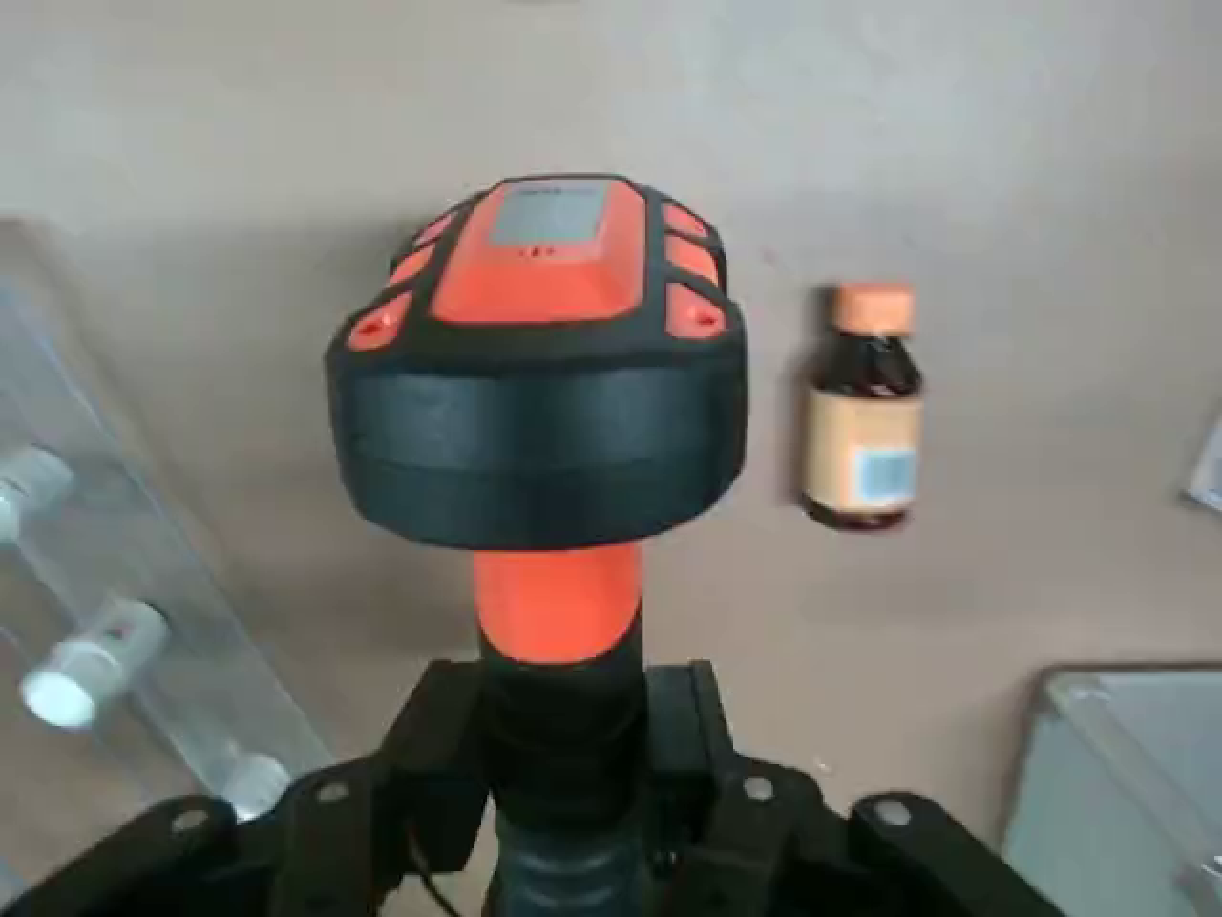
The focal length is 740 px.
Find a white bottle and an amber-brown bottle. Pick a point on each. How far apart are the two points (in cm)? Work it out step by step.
White bottle: pixel (90, 669), depth ≈ 31.9 cm
Amber-brown bottle: pixel (863, 396), depth ≈ 29.0 cm
Difference in the image plane ≈ 34.7 cm
Depth difference = 31.9 - 29.0 = 2.9 cm
Straight-line distance = sqrt(difference in the image plane^2 + depth difference^2) = sqrt(34.7^2 + 2.9^2) = 34.8 cm
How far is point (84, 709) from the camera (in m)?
0.314
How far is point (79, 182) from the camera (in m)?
0.288
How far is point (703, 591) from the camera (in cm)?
36.6
